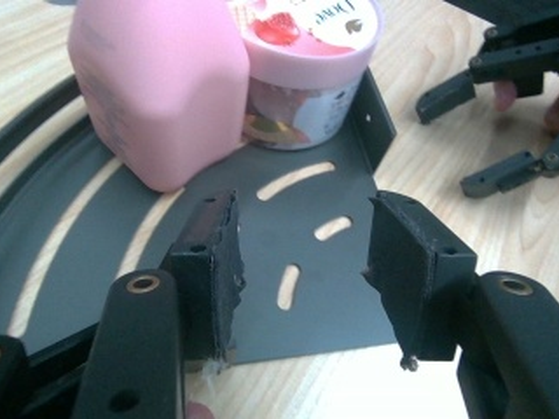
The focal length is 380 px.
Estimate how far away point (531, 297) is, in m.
0.065
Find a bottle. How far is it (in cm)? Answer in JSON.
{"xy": [158, 86], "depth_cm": 15.2}
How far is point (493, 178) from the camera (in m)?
0.221
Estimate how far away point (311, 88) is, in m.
0.199
